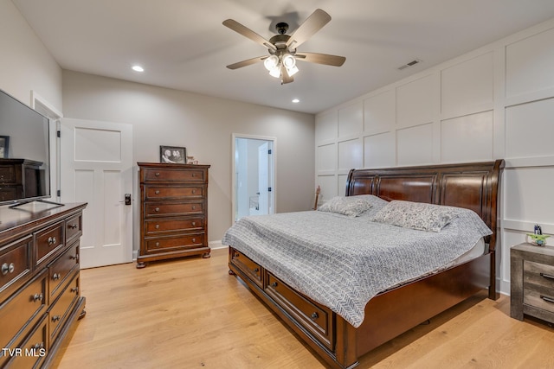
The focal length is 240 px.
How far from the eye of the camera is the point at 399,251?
1747mm

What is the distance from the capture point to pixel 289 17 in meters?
2.21

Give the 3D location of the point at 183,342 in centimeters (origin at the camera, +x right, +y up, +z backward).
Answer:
(-72, -121, -186)

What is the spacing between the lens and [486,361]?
5.41 feet

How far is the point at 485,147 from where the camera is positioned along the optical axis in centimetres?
275

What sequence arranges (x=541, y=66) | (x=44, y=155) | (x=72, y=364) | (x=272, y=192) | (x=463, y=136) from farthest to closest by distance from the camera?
(x=272, y=192) → (x=463, y=136) → (x=541, y=66) → (x=44, y=155) → (x=72, y=364)

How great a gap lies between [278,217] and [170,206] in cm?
169

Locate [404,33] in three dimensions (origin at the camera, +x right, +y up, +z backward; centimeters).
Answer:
(130, 154, -247)

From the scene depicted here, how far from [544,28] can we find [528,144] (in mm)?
1097

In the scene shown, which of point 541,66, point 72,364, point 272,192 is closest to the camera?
point 72,364

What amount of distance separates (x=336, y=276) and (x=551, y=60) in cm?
294

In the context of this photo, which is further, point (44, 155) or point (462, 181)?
point (462, 181)

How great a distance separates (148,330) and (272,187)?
334 cm

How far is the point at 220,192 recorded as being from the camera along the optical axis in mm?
4430

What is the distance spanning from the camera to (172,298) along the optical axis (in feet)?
8.30

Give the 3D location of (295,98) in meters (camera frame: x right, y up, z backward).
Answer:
(0.34, 1.56, -4.41)

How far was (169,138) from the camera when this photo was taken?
399 centimetres

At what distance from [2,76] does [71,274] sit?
1686mm

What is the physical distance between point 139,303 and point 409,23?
3.81 metres

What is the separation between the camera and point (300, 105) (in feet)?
15.8

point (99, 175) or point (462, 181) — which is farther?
point (99, 175)

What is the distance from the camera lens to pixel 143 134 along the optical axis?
380 centimetres

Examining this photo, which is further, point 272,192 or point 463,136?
point 272,192
